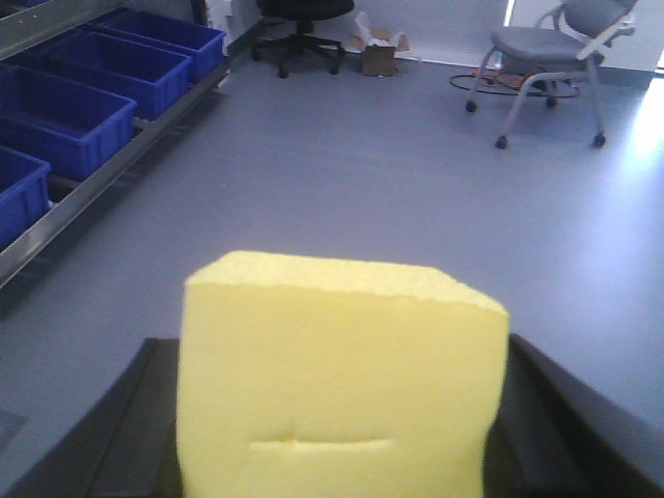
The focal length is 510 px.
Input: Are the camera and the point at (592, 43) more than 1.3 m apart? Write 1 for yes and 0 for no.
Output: 1
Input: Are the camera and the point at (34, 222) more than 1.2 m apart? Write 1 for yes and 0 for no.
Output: 1
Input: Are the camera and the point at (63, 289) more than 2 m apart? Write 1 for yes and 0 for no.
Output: 0
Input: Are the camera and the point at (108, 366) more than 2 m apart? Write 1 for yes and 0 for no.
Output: 0
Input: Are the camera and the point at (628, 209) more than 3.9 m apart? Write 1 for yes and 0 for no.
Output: 0
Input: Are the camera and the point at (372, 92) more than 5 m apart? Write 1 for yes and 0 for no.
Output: 0
